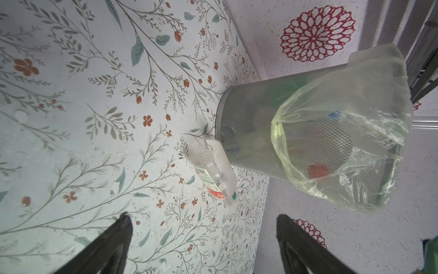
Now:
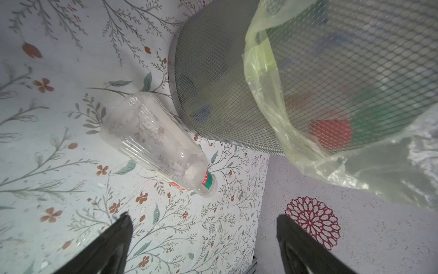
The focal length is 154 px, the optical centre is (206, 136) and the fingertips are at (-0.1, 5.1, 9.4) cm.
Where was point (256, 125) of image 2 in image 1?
[271, 161]
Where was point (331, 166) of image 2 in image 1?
[310, 185]
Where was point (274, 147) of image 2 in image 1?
[279, 174]
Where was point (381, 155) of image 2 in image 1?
[330, 181]
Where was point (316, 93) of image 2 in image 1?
[304, 150]
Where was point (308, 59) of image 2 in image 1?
[301, 134]
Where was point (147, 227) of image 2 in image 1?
[194, 223]
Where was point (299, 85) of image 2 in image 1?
[298, 146]
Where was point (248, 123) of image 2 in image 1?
[265, 159]
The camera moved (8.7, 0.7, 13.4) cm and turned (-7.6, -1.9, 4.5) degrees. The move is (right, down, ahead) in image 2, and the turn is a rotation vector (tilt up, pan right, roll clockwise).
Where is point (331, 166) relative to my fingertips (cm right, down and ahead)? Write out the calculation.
In image 1: (310, 185)
Lens distortion: small, but non-square pixels can throw off triangulation
Depth by eye ≈ 11.7 cm
Right of the camera = (x − centre x) × depth / focal length = (331 − 206) × 11.7 / 154 = 9.5 cm
Down from the camera = (y − centre y) × depth / focal length = (166 − 136) × 11.7 / 154 = 2.3 cm
Offset = (right, down, depth) − fingertips = (9.5, 2.3, 11.7) − (-0.1, 5.1, 9.4) = (9.6, -2.8, 2.3) cm
Between the fingers? no
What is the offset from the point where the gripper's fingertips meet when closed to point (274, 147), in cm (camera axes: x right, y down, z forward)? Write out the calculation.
In image 1: (279, 174)
Lens distortion: small, but non-square pixels can throw off triangulation
Depth by eye ≈ 17.6 cm
Right of the camera = (x − centre x) × depth / focal length = (274 − 206) × 17.6 / 154 = 7.8 cm
Down from the camera = (y − centre y) × depth / focal length = (147 − 136) × 17.6 / 154 = 1.3 cm
Offset = (right, down, depth) − fingertips = (7.8, 1.3, 17.6) − (-0.1, 5.1, 9.4) = (7.9, -3.8, 8.2) cm
Between the fingers? no
